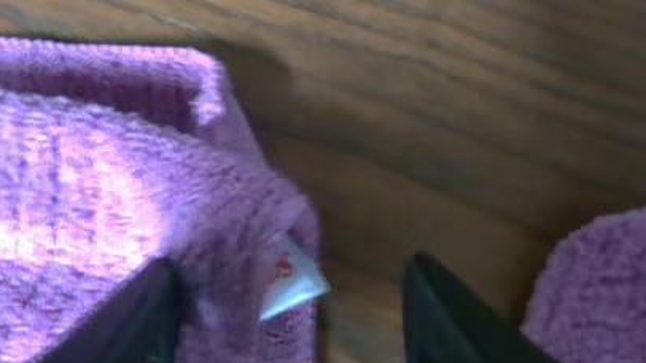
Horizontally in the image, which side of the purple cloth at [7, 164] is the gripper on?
Right
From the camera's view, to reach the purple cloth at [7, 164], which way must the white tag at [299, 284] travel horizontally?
Left
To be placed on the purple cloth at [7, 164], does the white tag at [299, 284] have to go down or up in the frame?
Up
